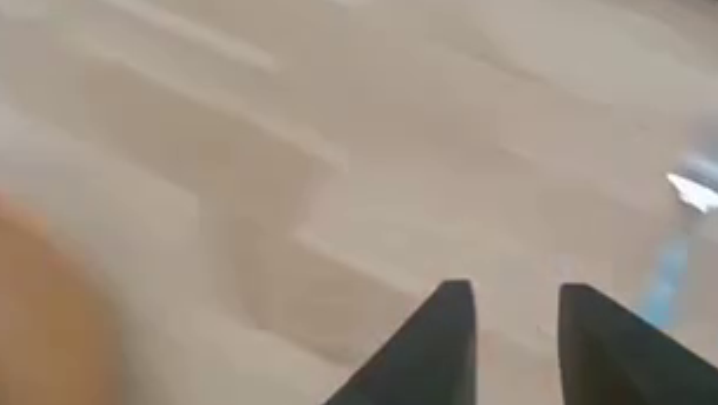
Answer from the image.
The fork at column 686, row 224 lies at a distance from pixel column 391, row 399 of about 14.3 in.
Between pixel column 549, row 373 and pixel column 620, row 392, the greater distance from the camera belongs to pixel column 549, row 373.
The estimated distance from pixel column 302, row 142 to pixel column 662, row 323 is 8.5 in.
